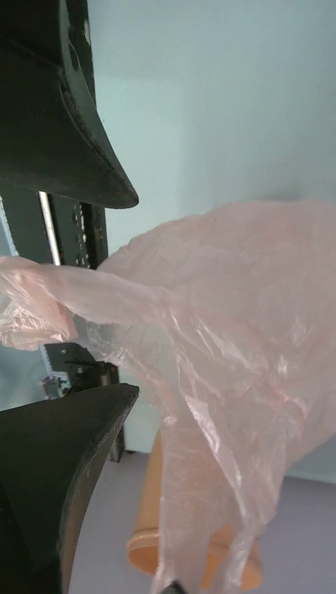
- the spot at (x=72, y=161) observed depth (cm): 10
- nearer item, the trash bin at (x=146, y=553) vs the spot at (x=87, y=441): spot at (x=87, y=441)
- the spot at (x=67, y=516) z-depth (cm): 6
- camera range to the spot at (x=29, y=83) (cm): 6
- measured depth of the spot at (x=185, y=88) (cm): 32
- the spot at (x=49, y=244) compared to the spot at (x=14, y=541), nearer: spot at (x=14, y=541)
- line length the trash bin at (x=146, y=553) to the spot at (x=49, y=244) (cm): 57
